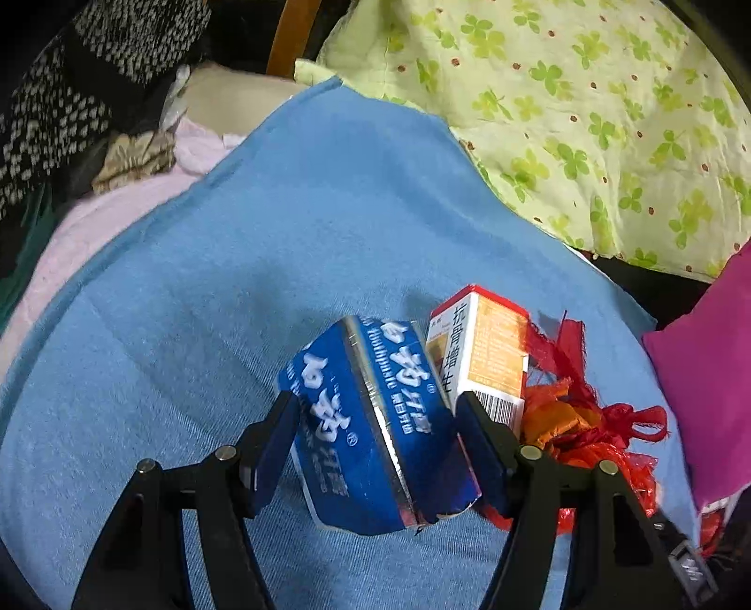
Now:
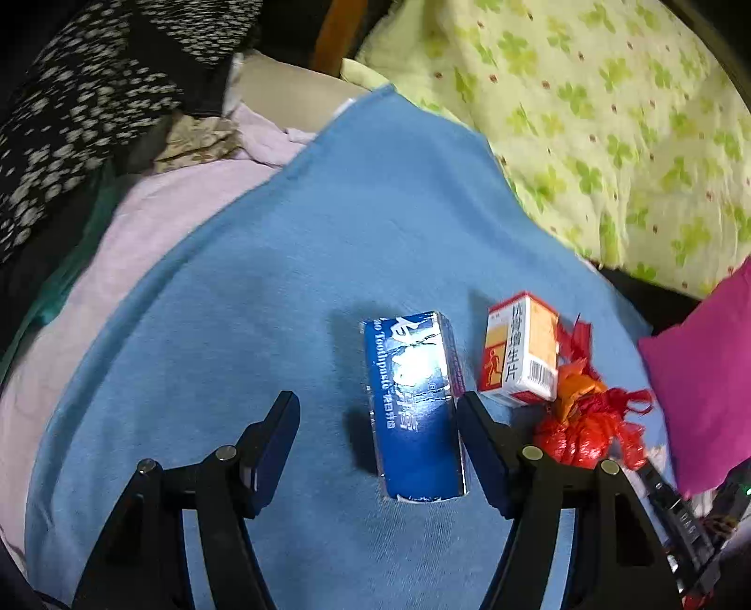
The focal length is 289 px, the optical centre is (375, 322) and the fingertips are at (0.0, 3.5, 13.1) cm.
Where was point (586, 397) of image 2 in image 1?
[566, 435]
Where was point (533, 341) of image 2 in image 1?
[479, 358]
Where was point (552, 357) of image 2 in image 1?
[513, 378]
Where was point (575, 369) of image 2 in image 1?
[554, 392]
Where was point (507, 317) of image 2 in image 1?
[448, 324]
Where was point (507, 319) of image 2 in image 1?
[447, 326]
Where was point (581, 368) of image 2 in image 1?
[565, 388]
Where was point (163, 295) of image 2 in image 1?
[69, 315]
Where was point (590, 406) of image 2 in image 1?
[580, 437]
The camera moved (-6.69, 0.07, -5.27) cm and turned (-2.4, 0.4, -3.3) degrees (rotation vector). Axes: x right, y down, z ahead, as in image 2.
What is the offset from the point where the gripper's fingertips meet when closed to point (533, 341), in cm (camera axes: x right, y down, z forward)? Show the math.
Same point in image 1: (479, 358)
Lens distortion: too large to triangulate
Estimated depth: about 19.2 cm
Right of the camera: about 11.8 cm
Down from the camera: about 1.4 cm
From the fingertips = (right, down, depth) - fingertips = (11.8, 1.4, 19.2) - (0.0, 3.5, 13.1) = (11.8, -2.1, 6.1) cm
Is that point where the fingertips would close? no
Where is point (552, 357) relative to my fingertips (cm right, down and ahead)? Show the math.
Same point in image 1: (513, 378)
Lens distortion: too large to triangulate
Estimated depth: about 19.5 cm
Right of the camera: about 13.9 cm
Down from the camera: about 2.7 cm
From the fingertips = (right, down, depth) - fingertips = (13.9, 2.7, 19.5) - (0.0, 3.5, 13.1) = (13.9, -0.8, 6.4) cm
Is that point where the fingertips would close? no
